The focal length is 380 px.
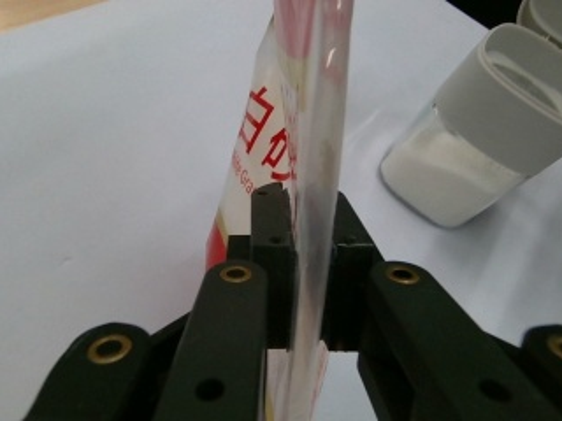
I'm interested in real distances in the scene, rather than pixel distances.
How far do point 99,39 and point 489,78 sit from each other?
0.825 feet

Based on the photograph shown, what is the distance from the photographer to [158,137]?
0.238 m

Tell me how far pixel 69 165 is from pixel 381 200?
0.657 ft

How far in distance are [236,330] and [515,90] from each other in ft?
0.638

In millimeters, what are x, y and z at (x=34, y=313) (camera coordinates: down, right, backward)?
(47, -112, -165)

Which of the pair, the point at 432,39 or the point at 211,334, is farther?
the point at 432,39

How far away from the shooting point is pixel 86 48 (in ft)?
0.846

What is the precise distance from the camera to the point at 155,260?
0.196 meters

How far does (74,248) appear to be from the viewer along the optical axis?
185 millimetres

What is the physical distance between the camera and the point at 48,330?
0.536 feet

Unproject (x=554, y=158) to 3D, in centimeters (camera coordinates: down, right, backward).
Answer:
(-2.7, 14.3, -20.9)

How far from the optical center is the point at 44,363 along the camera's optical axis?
0.157 meters

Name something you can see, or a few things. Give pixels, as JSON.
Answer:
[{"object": "clear bag", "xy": [306, 176]}]

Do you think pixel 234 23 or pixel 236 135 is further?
pixel 234 23

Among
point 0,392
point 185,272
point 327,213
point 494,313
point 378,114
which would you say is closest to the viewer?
point 327,213

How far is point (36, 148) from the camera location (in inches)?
8.14

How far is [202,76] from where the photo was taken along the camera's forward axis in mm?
279

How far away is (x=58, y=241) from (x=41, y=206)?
0.023m
